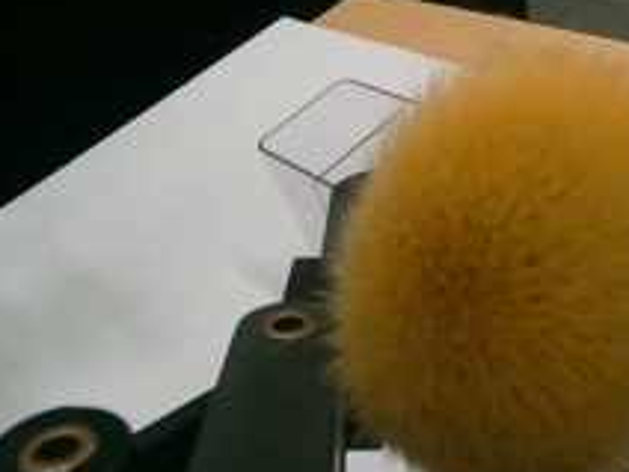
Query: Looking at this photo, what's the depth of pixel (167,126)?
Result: It's about 56 cm away.
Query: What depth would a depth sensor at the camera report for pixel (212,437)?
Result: Pixel (212,437) sits about 6 cm away.
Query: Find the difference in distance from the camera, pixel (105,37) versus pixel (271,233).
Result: Something like 46 cm.
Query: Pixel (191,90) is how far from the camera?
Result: That's 59 cm.
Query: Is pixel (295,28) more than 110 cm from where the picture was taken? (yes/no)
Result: no
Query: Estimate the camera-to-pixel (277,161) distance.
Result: Estimated at 30 cm.
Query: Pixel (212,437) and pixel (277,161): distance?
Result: About 24 cm, straight-line.
